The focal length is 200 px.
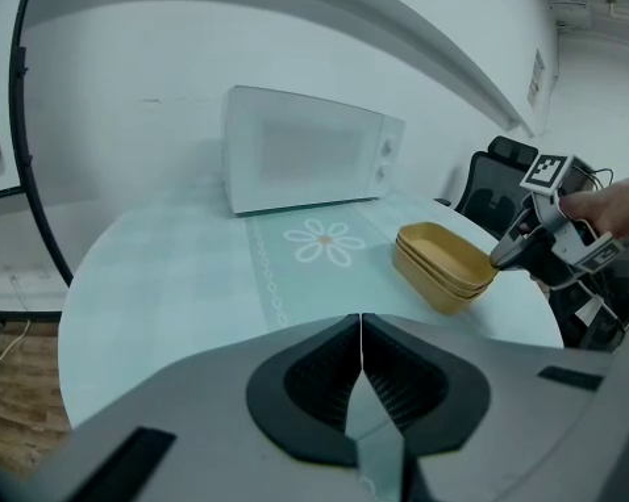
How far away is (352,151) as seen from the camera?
43.9 cm

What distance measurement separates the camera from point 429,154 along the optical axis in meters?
1.007

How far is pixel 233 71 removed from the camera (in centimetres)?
50.3

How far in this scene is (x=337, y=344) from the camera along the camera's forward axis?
9.2 cm

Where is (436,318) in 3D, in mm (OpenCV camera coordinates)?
(172, 106, 255)

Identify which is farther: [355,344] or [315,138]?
[315,138]

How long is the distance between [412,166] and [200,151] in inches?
42.64

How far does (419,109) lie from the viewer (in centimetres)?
79.0

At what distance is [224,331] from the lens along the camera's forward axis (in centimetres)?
22.9

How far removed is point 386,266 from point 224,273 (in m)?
0.267

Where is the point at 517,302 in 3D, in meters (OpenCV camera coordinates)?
(0.377, 0.120, 0.261)

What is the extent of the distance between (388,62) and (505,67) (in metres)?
1.023

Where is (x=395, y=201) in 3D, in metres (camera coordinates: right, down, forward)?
(0.269, -0.163, 0.612)

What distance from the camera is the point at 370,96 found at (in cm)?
68.8

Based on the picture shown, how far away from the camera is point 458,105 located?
2.746ft

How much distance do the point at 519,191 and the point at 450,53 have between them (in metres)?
0.946

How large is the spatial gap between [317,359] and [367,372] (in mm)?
47

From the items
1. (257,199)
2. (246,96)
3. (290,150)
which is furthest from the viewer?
(257,199)

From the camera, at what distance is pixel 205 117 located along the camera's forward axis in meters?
0.573

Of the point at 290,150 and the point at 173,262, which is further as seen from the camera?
the point at 290,150

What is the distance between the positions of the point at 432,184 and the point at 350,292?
4.218 feet

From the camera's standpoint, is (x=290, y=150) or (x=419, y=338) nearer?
(x=419, y=338)

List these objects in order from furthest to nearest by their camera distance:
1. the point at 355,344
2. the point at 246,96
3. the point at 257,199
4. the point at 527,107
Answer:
the point at 527,107
the point at 257,199
the point at 246,96
the point at 355,344
